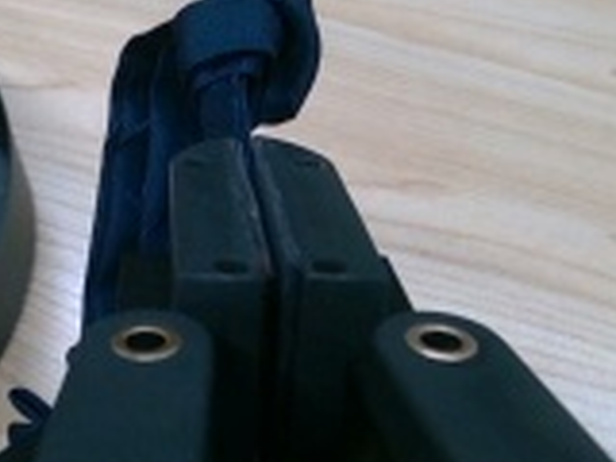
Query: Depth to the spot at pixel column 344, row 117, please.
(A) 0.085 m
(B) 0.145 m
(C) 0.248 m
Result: C
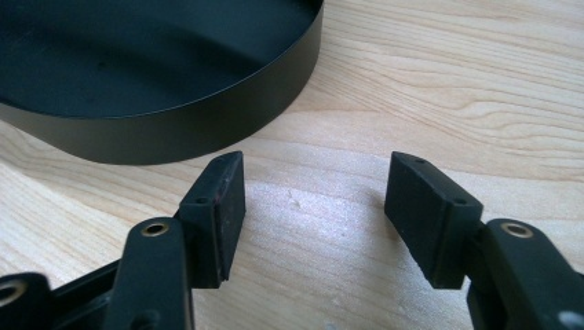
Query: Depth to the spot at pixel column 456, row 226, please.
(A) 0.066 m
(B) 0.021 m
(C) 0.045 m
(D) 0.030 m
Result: A
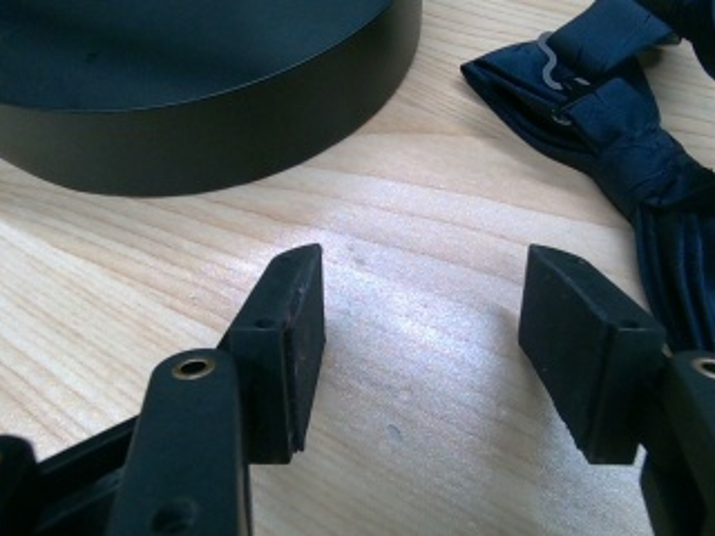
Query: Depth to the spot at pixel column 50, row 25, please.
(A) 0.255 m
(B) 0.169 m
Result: B
